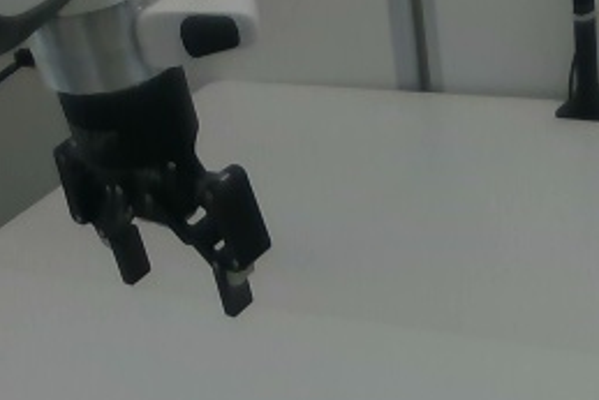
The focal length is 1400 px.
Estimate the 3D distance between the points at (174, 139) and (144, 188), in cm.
4.9
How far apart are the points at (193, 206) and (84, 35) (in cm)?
13.8
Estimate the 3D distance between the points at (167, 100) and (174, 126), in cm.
1.7
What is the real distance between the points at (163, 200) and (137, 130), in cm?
5.5
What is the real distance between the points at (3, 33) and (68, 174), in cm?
21.2
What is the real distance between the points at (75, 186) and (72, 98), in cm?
9.8
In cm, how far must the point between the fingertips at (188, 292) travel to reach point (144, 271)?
4.4
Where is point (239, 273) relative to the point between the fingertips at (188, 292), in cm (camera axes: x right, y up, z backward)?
3.9, 0.8, 4.6
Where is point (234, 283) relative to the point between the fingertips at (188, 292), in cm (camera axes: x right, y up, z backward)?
3.6, 0.2, 4.9
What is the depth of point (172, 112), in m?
0.823
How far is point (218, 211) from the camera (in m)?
0.837
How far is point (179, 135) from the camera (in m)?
0.833
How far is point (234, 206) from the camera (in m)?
0.849
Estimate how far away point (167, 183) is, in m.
0.852
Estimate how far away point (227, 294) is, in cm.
88.9
